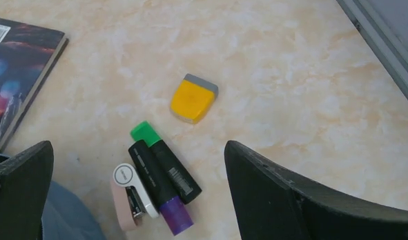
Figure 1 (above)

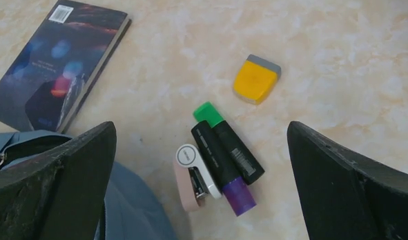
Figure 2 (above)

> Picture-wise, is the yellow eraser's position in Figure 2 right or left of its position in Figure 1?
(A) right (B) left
A
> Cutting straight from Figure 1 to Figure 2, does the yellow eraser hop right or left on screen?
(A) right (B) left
A
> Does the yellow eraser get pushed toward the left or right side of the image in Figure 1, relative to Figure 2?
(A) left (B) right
A
